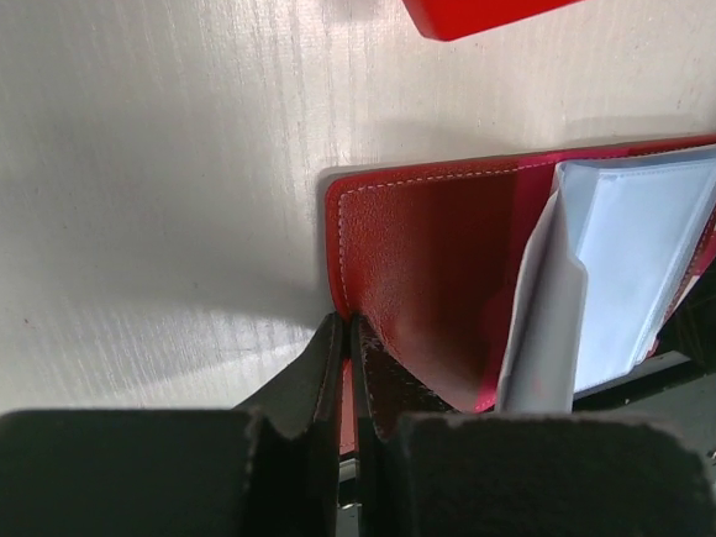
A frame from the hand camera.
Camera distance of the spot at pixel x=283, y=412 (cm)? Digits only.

7.6

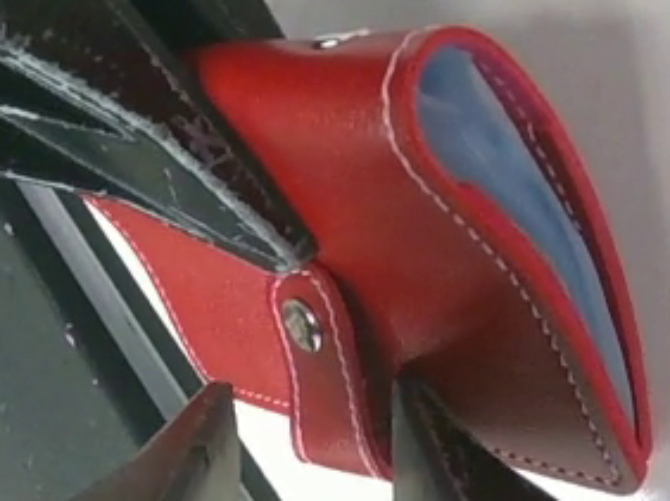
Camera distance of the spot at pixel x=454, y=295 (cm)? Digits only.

12.5

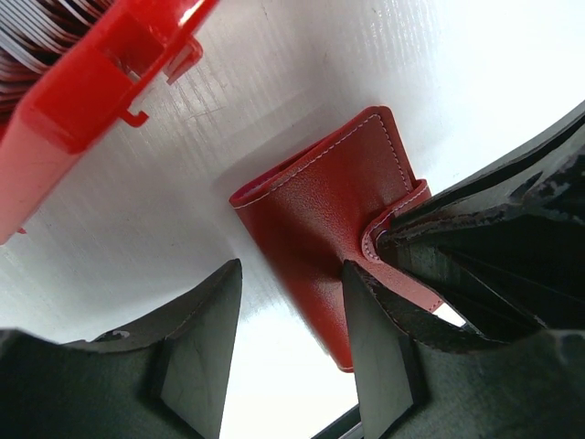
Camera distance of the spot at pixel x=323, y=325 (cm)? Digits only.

17.5

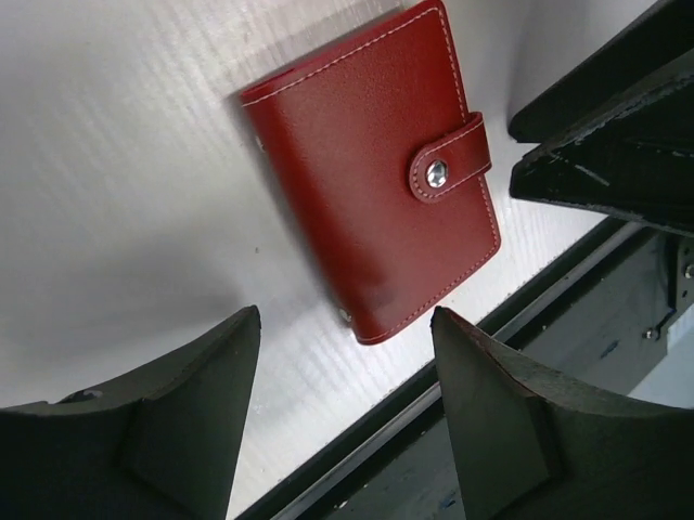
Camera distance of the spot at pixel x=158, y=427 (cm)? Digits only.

7.3

